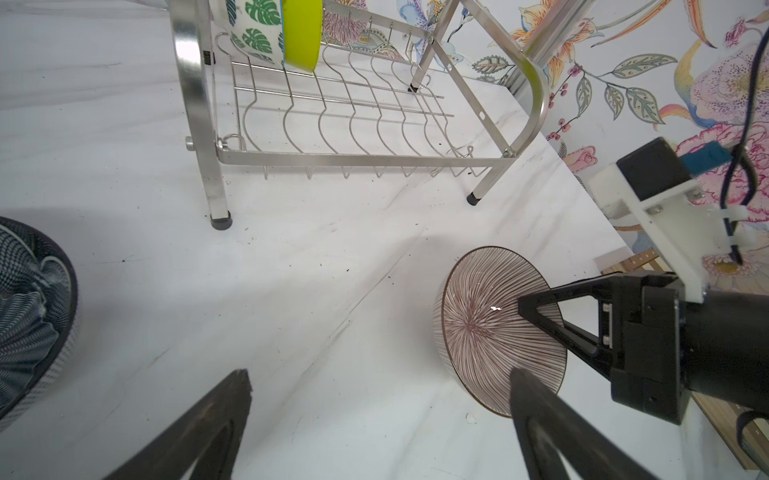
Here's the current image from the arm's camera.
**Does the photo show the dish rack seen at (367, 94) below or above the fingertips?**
The dish rack seen at (367, 94) appears above the fingertips in the photo.

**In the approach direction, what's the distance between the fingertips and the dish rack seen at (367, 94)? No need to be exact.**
About 16 inches, forward only.

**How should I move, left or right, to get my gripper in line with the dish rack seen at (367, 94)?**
Left, I think.

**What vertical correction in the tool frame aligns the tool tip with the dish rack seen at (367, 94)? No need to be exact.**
Around 3 inches up, I think.

